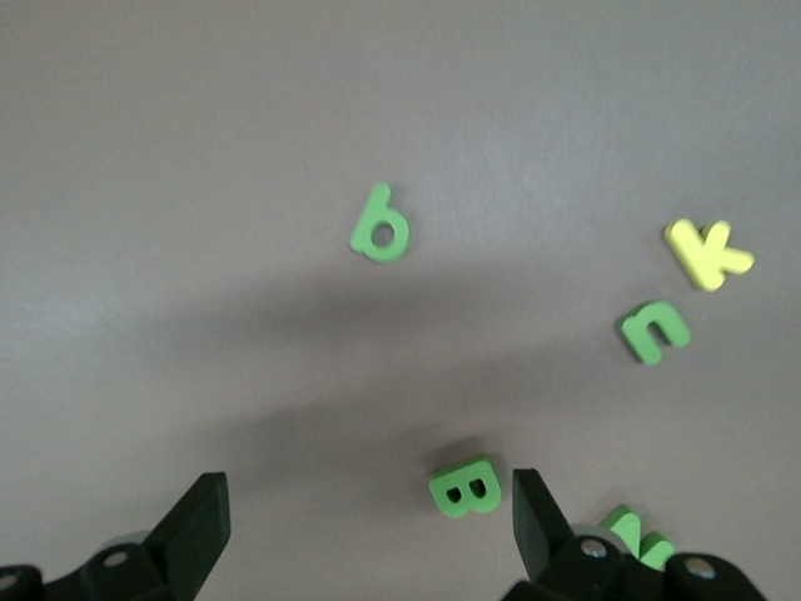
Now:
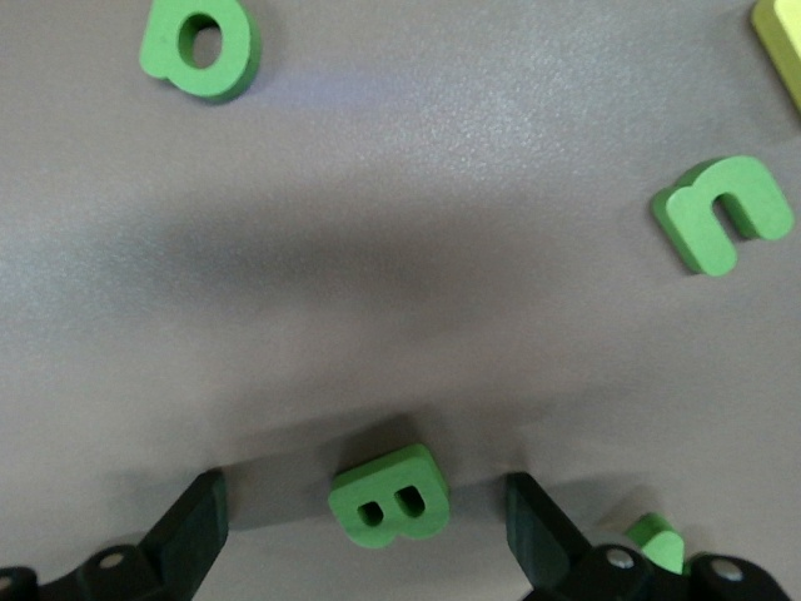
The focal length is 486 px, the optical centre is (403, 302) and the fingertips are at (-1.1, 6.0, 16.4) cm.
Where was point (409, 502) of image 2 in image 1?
[476, 489]
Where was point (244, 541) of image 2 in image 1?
[372, 510]
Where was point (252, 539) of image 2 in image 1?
[378, 508]
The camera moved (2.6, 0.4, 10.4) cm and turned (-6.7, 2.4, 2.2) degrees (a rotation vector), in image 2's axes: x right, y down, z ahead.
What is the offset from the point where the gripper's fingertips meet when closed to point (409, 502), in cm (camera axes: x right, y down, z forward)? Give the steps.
Same point in image 1: (476, 489)
Lens distortion: small
Corrected for the turn = (476, 489) rotated by (6.7, -2.4, -2.2) degrees = (459, 423)
Shift in y = 423 - 502 = -79 px
Pixels from centre = 423 - 302 = 121 px
Depth = (focal length * move down - pixels from centre * move ahead) / shift = (486 * 0.4 - 121 * 10.4) / (-79) = (194.4 - 1258.4) / (-79) = -1064 / (-79) = 13.5 cm
Right of the camera = (x - centre x) * depth / focal length = (409 - 403) * 13.5 / 486 = 0.2 cm
Down from the camera = (y - centre y) * depth / focal length = (502 - 302) * 13.5 / 486 = 5.6 cm
Offset = (right, down, depth) - fingertips = (0.2, 5.6, 13.5) - (-1.1, 6.0, 16.4) = (1.3, -0.4, -2.9) cm
Would the fingertips close on that exact spot? maybe
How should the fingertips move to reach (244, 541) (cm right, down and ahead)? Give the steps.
Same point in image 1: (372, 510)
Lens distortion: small
Corrected for the turn = (372, 510) rotated by (6.7, -2.4, -2.2) degrees = (360, 448)
Shift in x = 360 - 244 = 116 px
Pixels from centre = 360 - 403 = -43 px
Depth = (focal length * move right - pixels from centre * move ahead) / shift = (486 * 2.6 - (-43) * 10.4) / 116 = (1263.6 - (-447.2)) / 116 = 1710.8 / 116 = 14.7 cm
Right of the camera = (x - centre x) * depth / focal length = (244 - 403) * 14.7 / 486 = -4.8 cm
Down from the camera = (y - centre y) * depth / focal length = (541 - 302) * 14.7 / 486 = 7.2 cm
Offset = (right, down, depth) - fingertips = (-4.8, 7.2, 14.7) - (-1.1, 6.0, 16.4) = (-3.7, 1.2, -1.7) cm
Would the fingertips close on that exact spot? maybe
